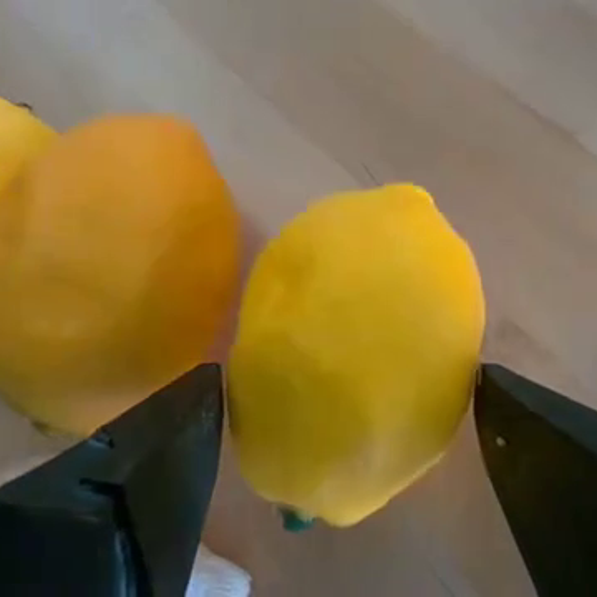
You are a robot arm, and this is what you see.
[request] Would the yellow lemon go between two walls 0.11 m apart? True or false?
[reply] true
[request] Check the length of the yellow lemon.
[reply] 0.067 m
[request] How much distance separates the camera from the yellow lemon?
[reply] 0.093 m
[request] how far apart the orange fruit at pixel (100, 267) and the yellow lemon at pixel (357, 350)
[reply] 0.052 m
